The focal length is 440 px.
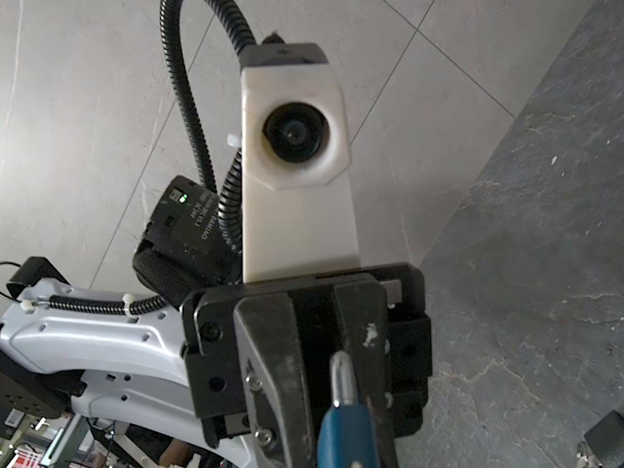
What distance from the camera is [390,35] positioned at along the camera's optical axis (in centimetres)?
68.0

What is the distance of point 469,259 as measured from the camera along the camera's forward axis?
0.557 meters

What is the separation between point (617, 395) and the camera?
28.4cm

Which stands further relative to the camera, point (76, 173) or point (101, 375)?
point (76, 173)

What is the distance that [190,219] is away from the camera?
24.9 cm

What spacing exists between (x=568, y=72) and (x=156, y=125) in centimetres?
58.3

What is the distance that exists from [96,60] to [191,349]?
0.617 m

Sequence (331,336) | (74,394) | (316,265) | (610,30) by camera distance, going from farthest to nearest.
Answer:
1. (610,30)
2. (74,394)
3. (316,265)
4. (331,336)

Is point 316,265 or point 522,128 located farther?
point 522,128

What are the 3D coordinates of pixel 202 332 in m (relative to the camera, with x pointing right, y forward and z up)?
(-0.040, 0.168, -0.036)

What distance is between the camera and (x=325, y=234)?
0.552 ft

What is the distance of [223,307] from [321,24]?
596 mm

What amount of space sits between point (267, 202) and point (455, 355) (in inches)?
15.58

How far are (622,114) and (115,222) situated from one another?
2.297ft

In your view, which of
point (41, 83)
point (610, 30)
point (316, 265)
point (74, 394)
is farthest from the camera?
point (41, 83)

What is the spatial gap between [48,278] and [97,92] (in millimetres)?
358

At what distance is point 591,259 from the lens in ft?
1.220

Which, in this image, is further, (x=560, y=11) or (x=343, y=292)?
(x=560, y=11)

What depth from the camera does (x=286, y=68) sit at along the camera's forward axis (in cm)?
14.3

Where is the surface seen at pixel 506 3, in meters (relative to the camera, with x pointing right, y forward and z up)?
(0.299, 0.675, 0.324)

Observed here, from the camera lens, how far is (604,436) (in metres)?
0.266

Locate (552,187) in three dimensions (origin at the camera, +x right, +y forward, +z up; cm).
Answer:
(27.4, 47.5, 4.8)

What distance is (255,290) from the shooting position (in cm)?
16.6
